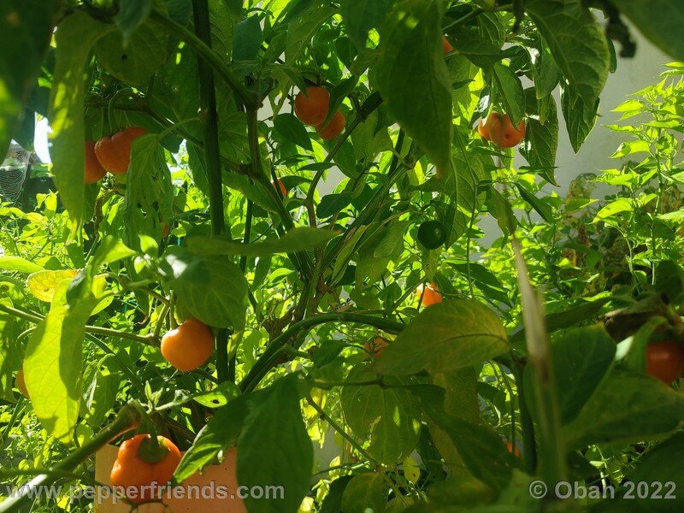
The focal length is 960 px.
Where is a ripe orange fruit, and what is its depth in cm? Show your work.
Pixel: (142, 468)
Opposite edges: (113, 486), (177, 447)
Apparent size = √((177 - 113)² + (486 - 447)²) = 75 px
Actual size ≈ 4.0 cm
Depth = focal length · actual size / apparent size = 960 · 4.0 / 75 = 51.2 cm
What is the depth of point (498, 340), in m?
0.420
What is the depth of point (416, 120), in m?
0.412
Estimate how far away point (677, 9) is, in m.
0.335
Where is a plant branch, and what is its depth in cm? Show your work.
Pixel: (303, 326)
Opposite edges: (239, 384), (398, 322)
Apparent size = √((398 - 239)² + (384 - 322)²) = 171 px
Actual size ≈ 9.7 cm
Depth = focal length · actual size / apparent size = 960 · 9.7 / 171 = 54.5 cm
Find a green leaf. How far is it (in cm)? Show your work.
Pixel: (72, 109)
Opposite edges: (72, 220), (77, 11)
Apparent size = √((77 - 72)² + (220 - 11)²) = 209 px
Actual size ≈ 8.6 cm
Depth = focal length · actual size / apparent size = 960 · 8.6 / 209 = 39.5 cm
